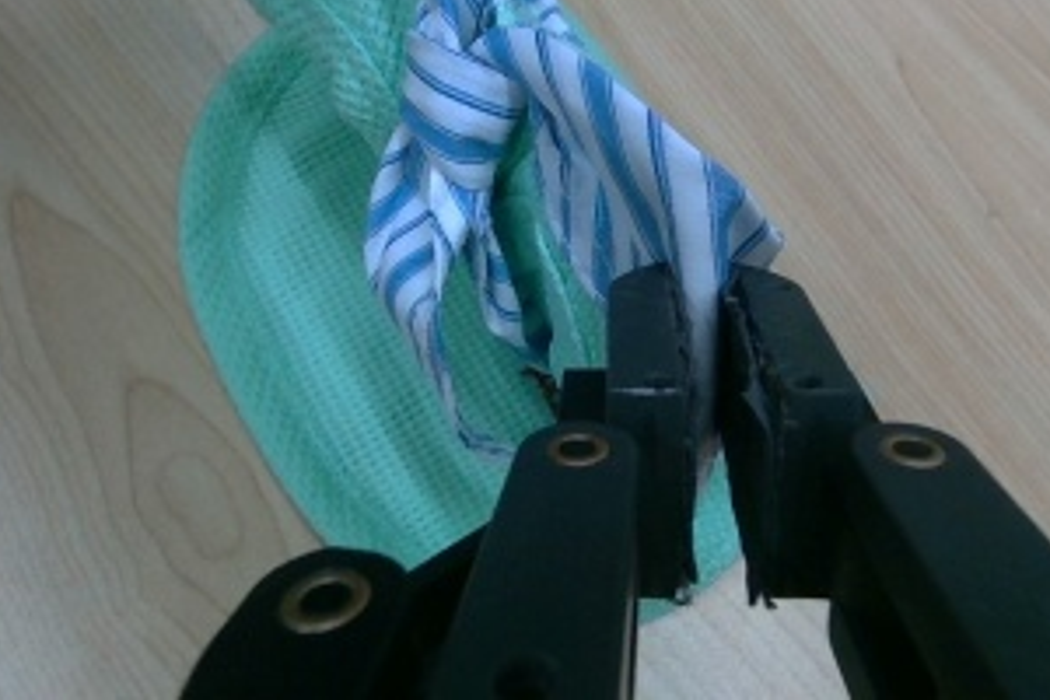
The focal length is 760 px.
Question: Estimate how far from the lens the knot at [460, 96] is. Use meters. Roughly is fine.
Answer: Depth: 0.10 m.

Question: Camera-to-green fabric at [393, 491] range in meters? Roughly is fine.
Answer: The depth is 0.17 m.

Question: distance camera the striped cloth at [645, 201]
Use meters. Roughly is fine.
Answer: Around 0.09 m.

